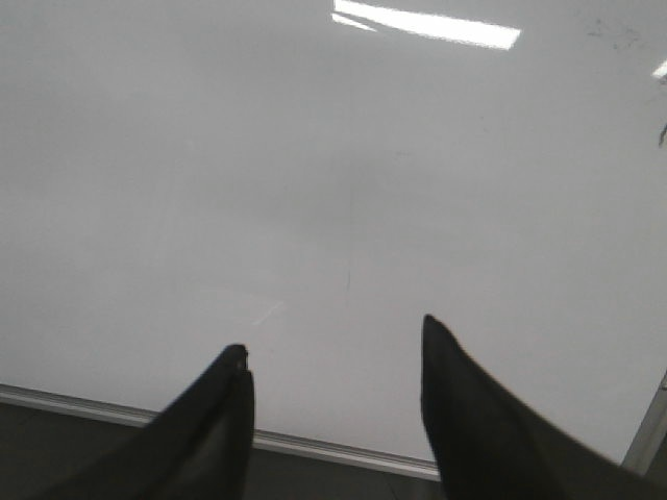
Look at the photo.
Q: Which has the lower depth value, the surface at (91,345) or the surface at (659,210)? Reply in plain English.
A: That's the surface at (659,210).
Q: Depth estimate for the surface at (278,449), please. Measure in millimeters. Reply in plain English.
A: 423 mm or so.
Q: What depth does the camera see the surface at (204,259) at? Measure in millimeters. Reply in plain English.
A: The surface at (204,259) sits about 371 mm away.
